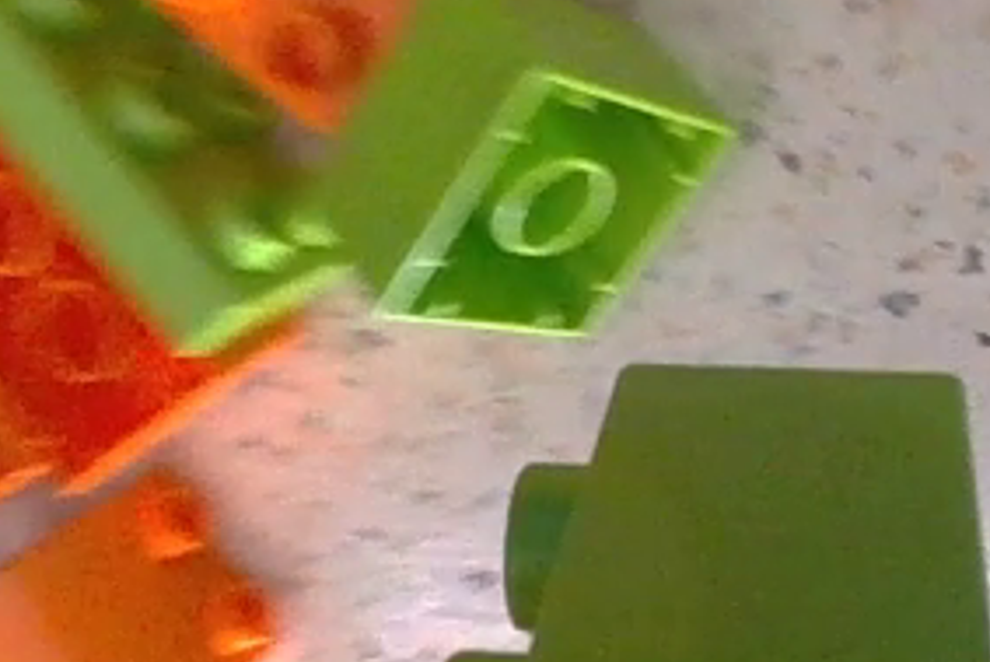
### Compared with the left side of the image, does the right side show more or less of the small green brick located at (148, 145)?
less

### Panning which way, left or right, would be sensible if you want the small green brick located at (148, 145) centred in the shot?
left

